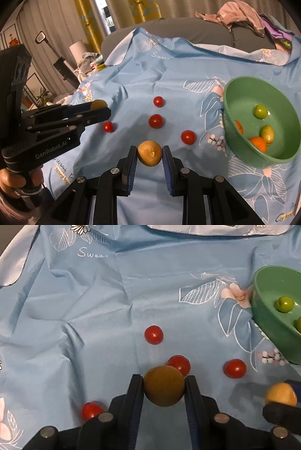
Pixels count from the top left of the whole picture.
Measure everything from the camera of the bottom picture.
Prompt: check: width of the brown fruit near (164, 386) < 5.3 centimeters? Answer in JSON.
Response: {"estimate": true}

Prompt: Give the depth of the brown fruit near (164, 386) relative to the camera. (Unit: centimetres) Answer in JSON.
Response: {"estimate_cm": 10.7}

